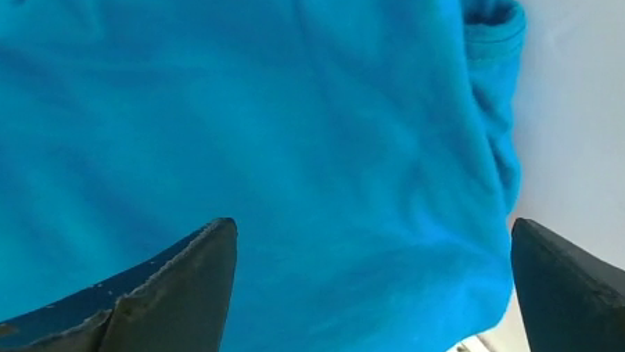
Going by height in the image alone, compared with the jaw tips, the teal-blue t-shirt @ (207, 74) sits higher.
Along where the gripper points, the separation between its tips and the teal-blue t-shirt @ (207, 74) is 7.2 centimetres.
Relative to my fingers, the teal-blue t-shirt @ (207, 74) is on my left.
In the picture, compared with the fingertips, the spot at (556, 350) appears lower.
